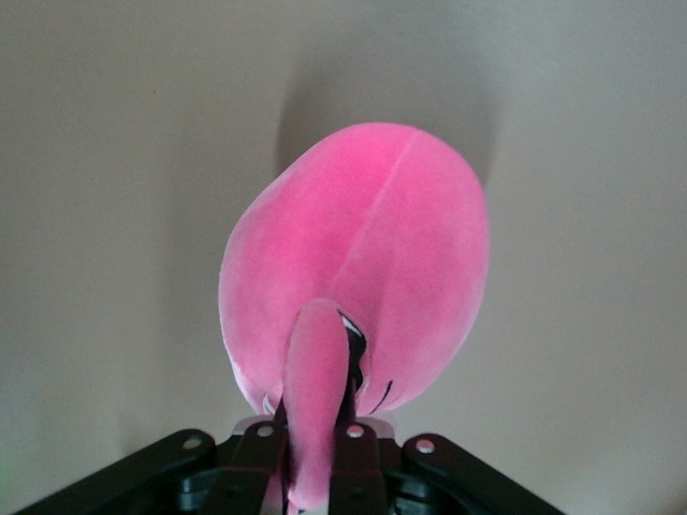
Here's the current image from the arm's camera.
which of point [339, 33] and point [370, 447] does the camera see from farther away point [339, 33]
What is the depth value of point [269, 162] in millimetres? 319
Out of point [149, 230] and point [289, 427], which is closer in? point [289, 427]
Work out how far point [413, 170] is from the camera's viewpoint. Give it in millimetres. 194
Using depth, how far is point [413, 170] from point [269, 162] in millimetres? 158
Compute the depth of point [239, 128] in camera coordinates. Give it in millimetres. 313
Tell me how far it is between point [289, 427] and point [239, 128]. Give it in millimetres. 247
